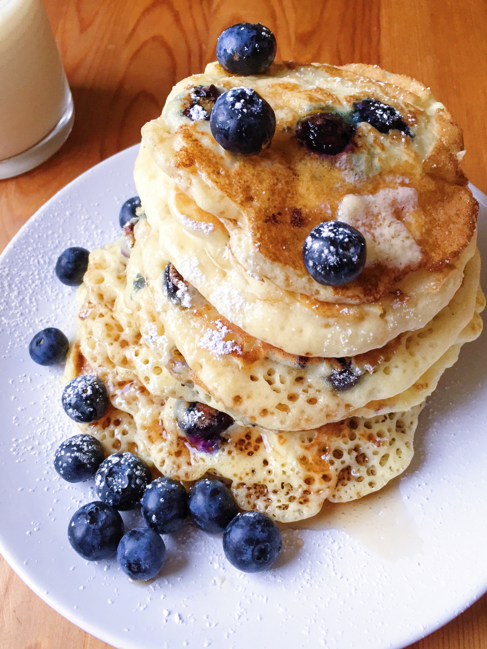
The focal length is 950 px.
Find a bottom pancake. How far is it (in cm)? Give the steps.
Pixel: (255, 448)
Edge pixels: (78, 425), (398, 474)
Size in pixels = sqrt((398 - 78)**2 + (474 - 425)**2) = 324 px
Physical size ~ 9.1 cm
Depth = focal length * physical size / size in pixels = 950 * 9.1 / 324 = 26.7 cm
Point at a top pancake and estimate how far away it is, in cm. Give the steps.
Pixel: (326, 184)
Edge pixels: (142, 132), (474, 212)
Size in pixels = sqrt((474 - 142)**2 + (212 - 132)**2) = 342 px
Physical size ~ 8.5 cm
Depth = focal length * physical size / size in pixels = 950 * 8.5 / 342 = 23.6 cm
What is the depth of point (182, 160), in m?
0.23
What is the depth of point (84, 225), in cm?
31.9
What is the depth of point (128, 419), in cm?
28.4
